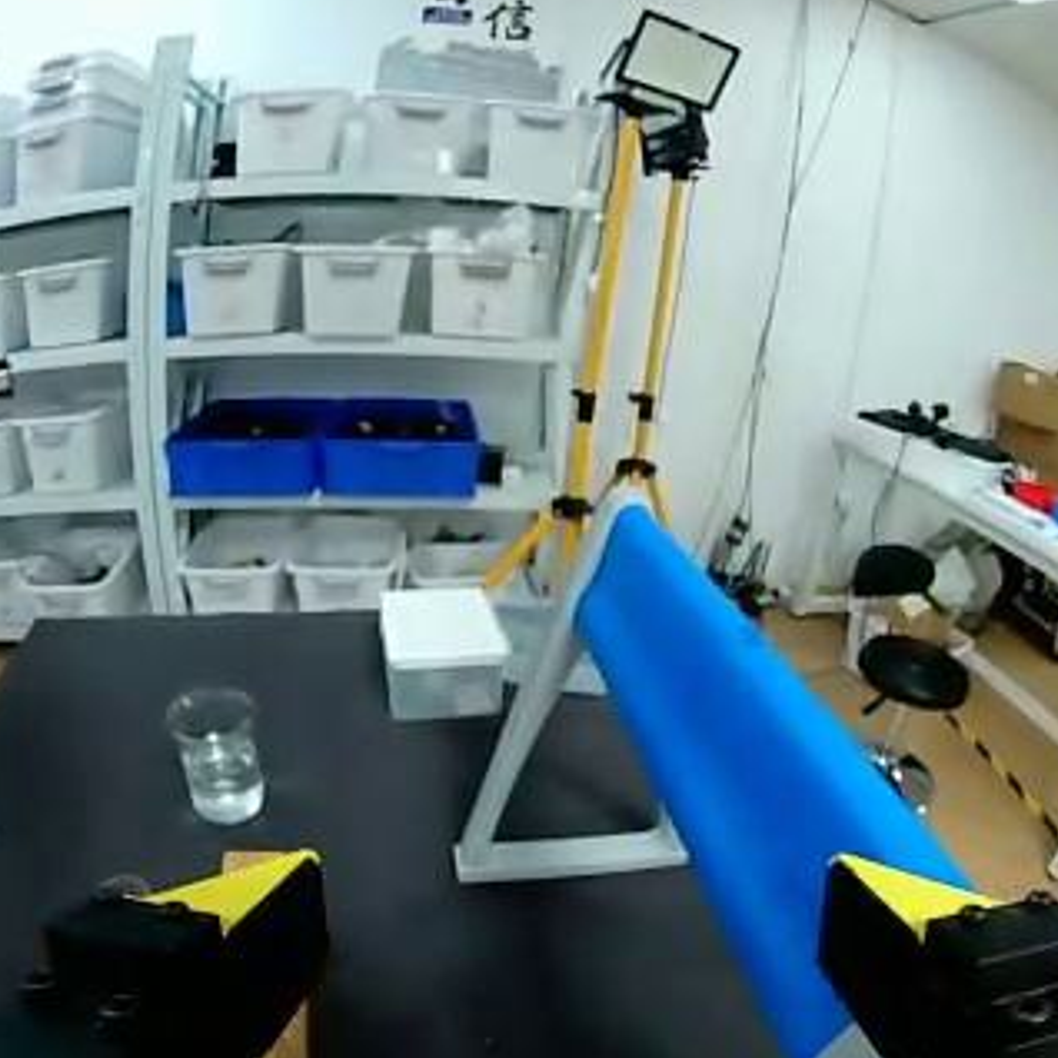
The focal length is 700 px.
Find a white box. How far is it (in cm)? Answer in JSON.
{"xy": [444, 640], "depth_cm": 60.9}
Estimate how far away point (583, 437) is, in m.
1.777
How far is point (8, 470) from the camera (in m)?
1.497
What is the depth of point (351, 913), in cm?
41.1
